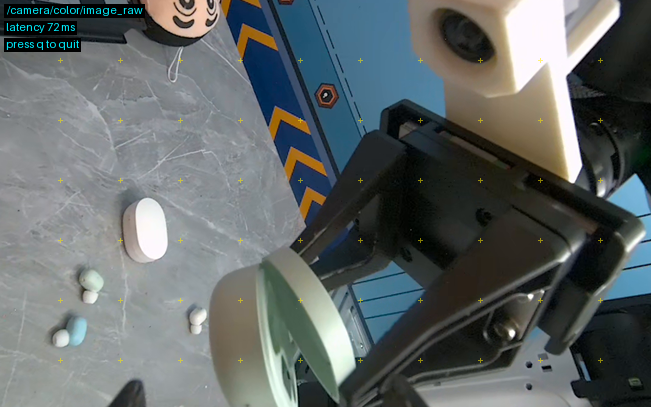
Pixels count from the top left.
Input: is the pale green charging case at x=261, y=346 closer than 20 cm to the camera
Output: Yes.
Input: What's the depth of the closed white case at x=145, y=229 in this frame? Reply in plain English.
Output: Maybe 38.8 cm.
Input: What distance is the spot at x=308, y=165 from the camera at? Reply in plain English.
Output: Estimated at 82.2 cm.
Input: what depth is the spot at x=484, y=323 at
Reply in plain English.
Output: 16.4 cm or so.
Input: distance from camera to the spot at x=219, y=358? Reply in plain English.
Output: Looks like 12.0 cm.
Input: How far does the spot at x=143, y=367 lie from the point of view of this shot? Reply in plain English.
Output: Its depth is about 37.8 cm.
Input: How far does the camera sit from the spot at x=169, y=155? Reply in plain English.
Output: I'd say 48.1 cm.
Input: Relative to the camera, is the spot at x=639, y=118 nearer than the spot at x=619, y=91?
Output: No.
